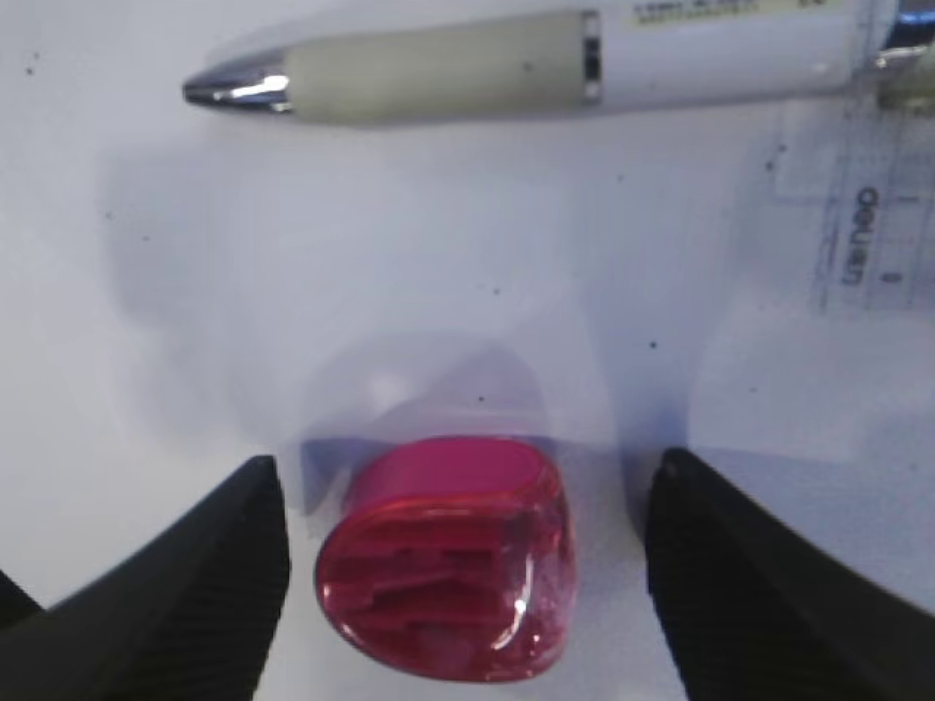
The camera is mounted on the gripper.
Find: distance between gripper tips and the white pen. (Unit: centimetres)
6.7 cm
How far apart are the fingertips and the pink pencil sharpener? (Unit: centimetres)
1.6 cm
